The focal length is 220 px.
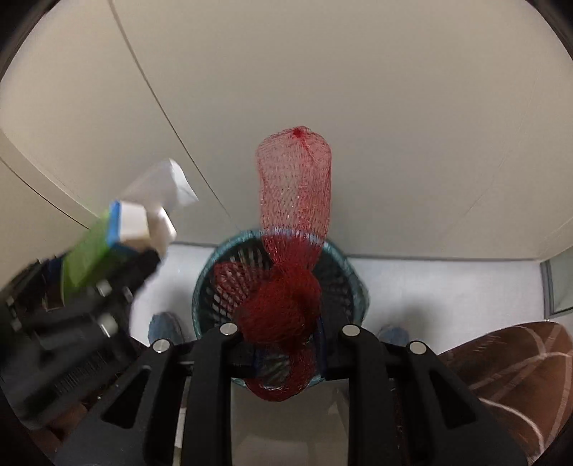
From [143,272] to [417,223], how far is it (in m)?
0.366

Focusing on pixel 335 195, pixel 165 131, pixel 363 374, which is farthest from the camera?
pixel 335 195

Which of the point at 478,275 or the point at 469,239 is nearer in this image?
the point at 469,239

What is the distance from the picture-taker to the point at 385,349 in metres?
0.069

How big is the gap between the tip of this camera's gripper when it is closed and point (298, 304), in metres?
0.035

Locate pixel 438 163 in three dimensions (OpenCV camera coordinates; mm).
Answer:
(158, -76, 192)

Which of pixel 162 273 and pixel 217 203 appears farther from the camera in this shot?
pixel 162 273

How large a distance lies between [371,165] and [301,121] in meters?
0.091

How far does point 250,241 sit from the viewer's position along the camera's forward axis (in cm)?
38.6

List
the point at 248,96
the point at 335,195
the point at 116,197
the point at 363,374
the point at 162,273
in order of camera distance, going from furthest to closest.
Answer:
the point at 162,273, the point at 116,197, the point at 335,195, the point at 248,96, the point at 363,374

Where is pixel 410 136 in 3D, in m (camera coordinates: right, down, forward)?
(0.109, -0.090, 0.169)

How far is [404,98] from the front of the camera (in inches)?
5.25

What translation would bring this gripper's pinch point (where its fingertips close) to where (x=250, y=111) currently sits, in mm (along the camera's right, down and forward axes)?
(-37, -142, 39)

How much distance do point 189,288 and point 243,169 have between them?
1.678 feet

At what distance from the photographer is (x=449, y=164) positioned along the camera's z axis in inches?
7.39

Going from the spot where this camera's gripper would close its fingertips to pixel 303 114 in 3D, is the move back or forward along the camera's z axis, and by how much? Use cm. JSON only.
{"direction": "forward", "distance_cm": 3.9}

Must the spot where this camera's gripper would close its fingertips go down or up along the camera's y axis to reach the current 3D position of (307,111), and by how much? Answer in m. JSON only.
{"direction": "up", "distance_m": 0.138}

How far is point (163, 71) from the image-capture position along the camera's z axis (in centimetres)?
12.0

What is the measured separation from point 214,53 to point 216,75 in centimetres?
2.1

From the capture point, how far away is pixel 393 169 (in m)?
0.216

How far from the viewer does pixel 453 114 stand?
130 mm

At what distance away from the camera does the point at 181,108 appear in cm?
16.2

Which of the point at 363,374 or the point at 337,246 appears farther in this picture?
the point at 337,246

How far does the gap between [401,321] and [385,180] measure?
474mm

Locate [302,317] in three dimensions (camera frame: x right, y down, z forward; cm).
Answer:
(0.5, 3.7, 9.2)

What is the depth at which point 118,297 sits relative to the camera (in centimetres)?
8.1

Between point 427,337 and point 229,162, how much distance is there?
2.187 feet
